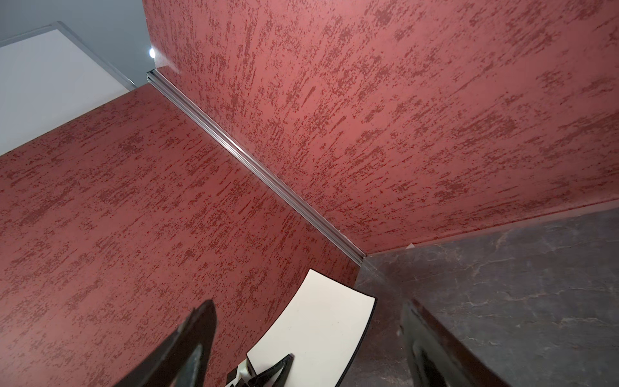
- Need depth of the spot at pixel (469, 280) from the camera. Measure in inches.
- 16.8 inches
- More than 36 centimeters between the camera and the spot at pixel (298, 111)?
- yes
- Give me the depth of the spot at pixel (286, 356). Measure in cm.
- 38.9 centimeters
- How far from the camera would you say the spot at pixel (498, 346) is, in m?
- 0.328 meters
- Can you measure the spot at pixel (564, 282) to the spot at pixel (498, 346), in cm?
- 12.8 centimeters
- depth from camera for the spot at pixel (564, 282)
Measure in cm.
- 31.5 centimeters
